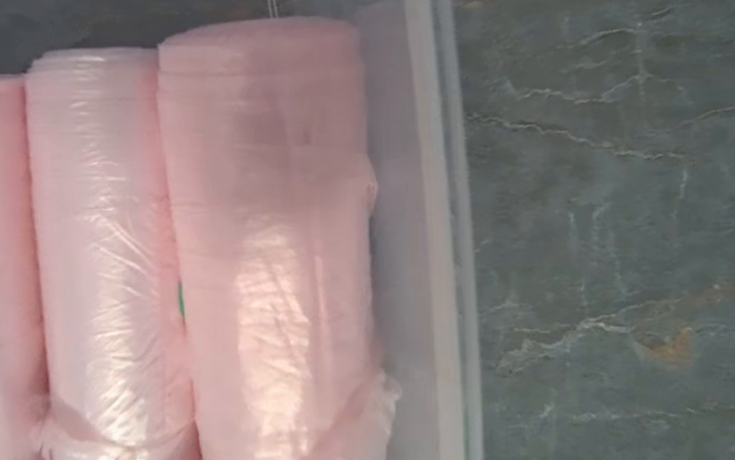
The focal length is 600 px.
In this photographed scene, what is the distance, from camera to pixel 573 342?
225mm

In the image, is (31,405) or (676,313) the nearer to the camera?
(31,405)

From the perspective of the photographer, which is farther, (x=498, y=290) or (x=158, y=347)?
(x=498, y=290)

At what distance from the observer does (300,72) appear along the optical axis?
0.423 ft

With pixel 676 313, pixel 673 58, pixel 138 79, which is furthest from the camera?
pixel 676 313

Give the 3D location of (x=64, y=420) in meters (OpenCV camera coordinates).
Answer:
(-0.076, 0.044, 0.142)

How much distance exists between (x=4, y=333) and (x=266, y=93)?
0.084 metres

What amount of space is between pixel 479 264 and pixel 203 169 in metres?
0.111

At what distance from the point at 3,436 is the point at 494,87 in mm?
168

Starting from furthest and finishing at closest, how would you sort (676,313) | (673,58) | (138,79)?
(676,313) > (673,58) > (138,79)

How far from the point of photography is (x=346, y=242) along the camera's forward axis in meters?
0.139

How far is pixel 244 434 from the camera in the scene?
5.76 inches

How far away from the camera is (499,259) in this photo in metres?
0.213

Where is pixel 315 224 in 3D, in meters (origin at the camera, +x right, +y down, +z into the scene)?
(-0.013, -0.001, 0.136)

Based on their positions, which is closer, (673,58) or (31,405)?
(31,405)

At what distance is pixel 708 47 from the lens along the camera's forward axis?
0.212m

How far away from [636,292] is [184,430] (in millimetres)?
158

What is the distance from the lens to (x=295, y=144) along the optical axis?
0.132 m

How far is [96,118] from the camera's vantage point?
12.8cm

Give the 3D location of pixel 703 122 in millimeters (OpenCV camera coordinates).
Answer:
(106, -34, 217)

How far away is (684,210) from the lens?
22.3 centimetres

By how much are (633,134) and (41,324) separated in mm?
188

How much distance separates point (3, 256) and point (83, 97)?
0.135 feet
